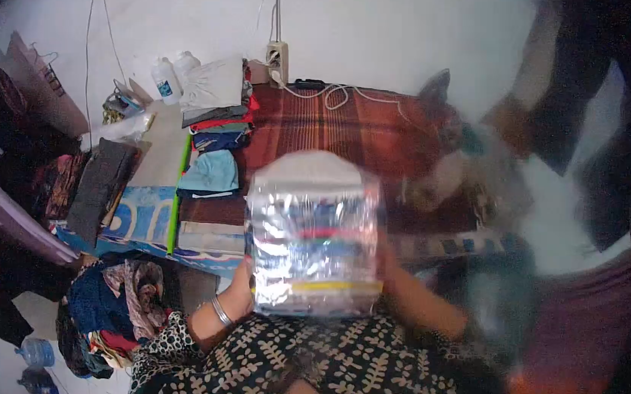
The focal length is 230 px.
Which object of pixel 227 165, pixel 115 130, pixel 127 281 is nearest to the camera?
pixel 227 165

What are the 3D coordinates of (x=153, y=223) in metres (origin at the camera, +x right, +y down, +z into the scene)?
(-0.459, 0.068, 0.546)

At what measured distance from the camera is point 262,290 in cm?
28.5

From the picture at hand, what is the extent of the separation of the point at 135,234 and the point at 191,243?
0.195 meters

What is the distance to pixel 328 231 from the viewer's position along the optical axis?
0.275 m

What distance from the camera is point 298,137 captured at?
2.328ft

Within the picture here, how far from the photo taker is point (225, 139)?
62.5 centimetres

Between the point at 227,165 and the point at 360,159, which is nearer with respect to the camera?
the point at 227,165

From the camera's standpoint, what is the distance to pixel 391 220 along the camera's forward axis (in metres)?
0.592

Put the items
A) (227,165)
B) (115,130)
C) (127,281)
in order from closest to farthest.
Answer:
(227,165), (127,281), (115,130)

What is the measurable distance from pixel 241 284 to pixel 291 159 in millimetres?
194

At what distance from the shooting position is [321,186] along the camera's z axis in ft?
0.870

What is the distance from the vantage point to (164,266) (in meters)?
0.866

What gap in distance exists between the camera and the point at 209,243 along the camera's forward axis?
22.47 inches

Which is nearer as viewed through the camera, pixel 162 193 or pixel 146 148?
pixel 162 193

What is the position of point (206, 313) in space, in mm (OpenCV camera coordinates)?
(-161, 173, 289)

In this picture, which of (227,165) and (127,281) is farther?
(127,281)

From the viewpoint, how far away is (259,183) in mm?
264

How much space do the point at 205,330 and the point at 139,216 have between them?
1.580ft

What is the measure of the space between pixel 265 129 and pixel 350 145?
27.2 cm

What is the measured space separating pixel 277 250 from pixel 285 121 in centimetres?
56.8

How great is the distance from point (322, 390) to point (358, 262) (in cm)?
16.1

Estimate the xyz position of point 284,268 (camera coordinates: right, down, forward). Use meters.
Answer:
(-0.039, 0.090, 0.282)
